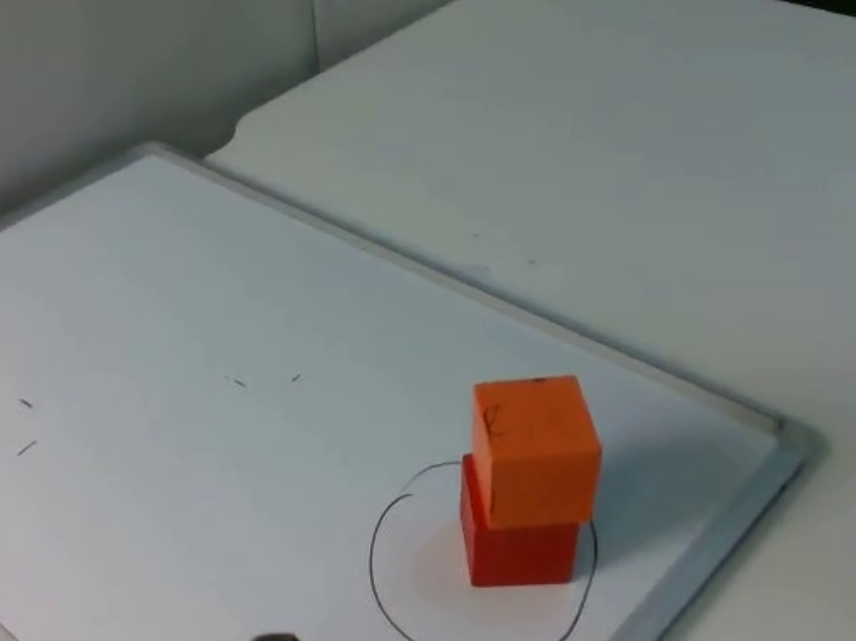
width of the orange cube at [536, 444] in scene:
5.9 centimetres.
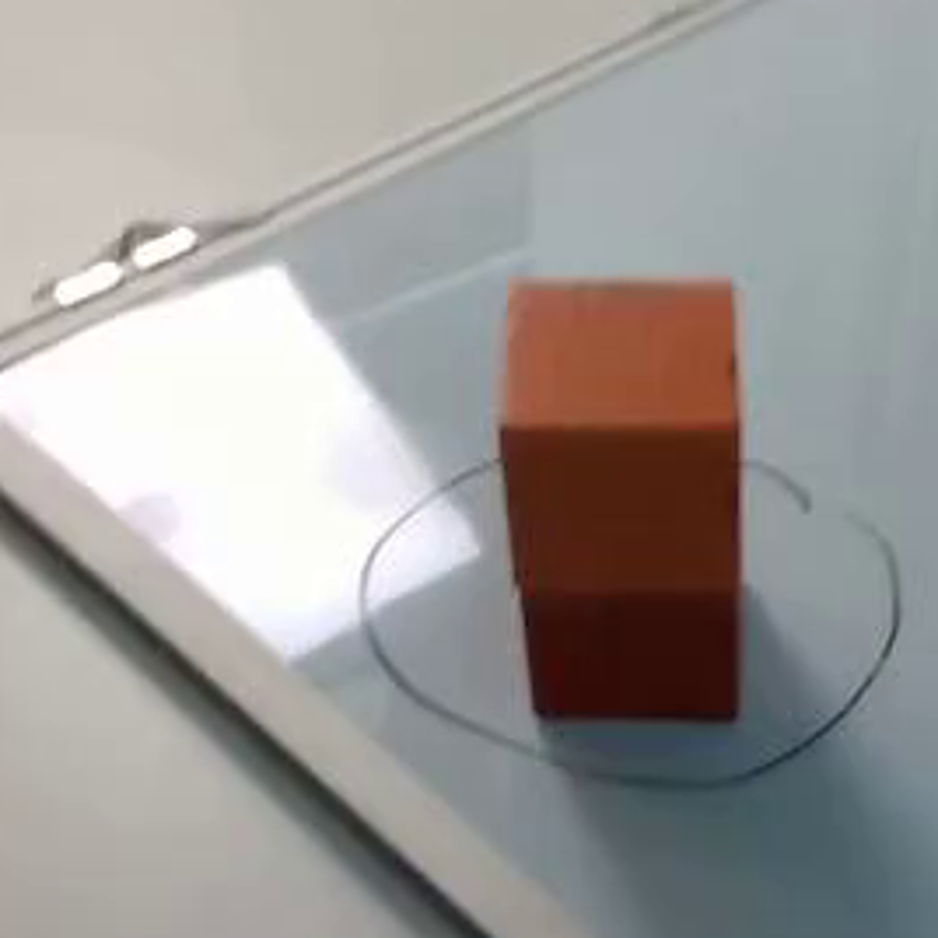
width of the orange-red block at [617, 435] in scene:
4.8 centimetres.
